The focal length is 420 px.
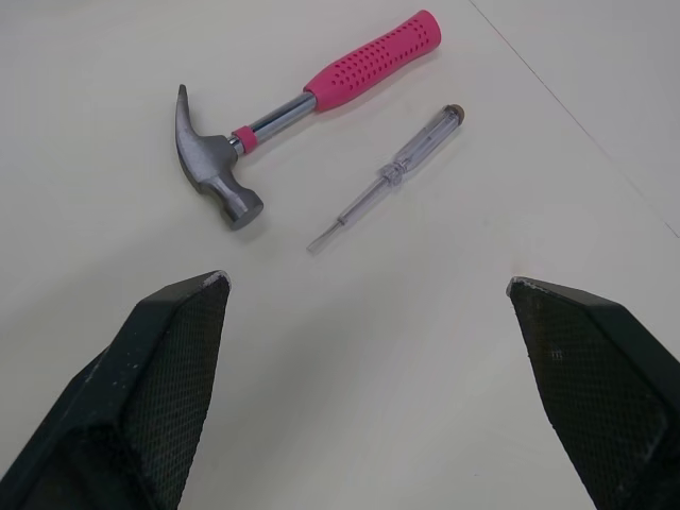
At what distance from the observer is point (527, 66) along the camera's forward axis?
0.942 feet

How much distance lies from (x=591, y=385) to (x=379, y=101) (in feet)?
0.682

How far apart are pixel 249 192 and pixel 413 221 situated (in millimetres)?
90

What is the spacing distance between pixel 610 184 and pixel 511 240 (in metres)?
0.102

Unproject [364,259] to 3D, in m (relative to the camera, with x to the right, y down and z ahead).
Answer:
(0.013, 0.002, 0.215)

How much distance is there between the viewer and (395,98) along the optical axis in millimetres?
247

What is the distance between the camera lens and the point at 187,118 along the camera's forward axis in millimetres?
198

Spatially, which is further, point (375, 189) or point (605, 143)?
point (605, 143)

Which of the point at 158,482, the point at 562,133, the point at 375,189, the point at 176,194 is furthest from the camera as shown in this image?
the point at 562,133

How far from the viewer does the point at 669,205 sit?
0.292 m

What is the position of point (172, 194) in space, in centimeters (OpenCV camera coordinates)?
(-8.0, -2.9, 19.8)

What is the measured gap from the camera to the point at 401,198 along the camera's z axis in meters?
0.230

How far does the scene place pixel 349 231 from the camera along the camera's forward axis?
21.7cm

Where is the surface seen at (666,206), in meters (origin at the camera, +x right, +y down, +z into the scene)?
(0.233, -0.035, 0.290)

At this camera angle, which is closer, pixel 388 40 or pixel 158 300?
pixel 158 300

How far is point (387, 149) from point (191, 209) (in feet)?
0.369

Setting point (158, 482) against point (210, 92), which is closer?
point (158, 482)

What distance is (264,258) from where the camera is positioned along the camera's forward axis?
0.657 ft

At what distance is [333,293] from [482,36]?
0.695ft

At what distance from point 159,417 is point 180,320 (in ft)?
0.053

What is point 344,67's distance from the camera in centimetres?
22.7

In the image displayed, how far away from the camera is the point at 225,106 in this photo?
0.216m

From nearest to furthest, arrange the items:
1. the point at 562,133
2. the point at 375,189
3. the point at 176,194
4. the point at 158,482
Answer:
the point at 158,482
the point at 176,194
the point at 375,189
the point at 562,133
